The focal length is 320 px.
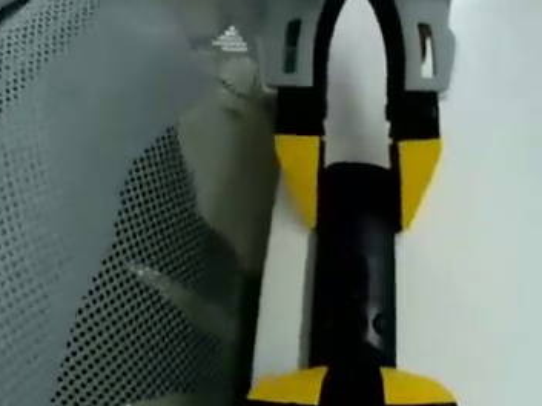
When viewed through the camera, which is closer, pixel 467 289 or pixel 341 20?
pixel 467 289

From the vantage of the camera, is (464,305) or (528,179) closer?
(464,305)

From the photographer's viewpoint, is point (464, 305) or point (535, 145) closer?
point (464, 305)

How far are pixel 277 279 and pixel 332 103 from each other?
0.402 ft

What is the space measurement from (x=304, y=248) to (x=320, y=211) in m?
0.02

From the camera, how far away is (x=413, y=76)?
0.401 ft

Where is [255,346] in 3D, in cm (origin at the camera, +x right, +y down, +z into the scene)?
(-1.0, 6.7, 14.3)

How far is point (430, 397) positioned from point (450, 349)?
0.228 feet

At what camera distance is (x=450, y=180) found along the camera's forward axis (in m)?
0.17

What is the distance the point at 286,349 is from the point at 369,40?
24.7cm

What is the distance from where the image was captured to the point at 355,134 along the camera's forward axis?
19.3cm

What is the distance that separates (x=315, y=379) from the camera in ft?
0.31

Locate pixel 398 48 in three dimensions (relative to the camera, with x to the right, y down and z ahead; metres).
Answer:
(0.053, -0.070, 0.126)

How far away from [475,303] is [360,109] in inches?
5.51

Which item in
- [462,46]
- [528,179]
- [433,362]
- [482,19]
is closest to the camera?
[433,362]

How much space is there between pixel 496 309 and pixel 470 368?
33mm

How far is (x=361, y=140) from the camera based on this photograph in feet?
0.62

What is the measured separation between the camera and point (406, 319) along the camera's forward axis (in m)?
0.14

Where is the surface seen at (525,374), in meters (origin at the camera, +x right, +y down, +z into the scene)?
(0.119, 0.086, 0.106)

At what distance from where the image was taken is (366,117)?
0.20 metres

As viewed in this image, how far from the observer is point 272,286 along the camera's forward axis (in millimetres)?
155

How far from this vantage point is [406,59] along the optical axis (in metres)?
0.12

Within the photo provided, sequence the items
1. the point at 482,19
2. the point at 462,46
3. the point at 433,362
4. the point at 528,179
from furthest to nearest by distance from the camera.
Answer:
1. the point at 482,19
2. the point at 462,46
3. the point at 528,179
4. the point at 433,362
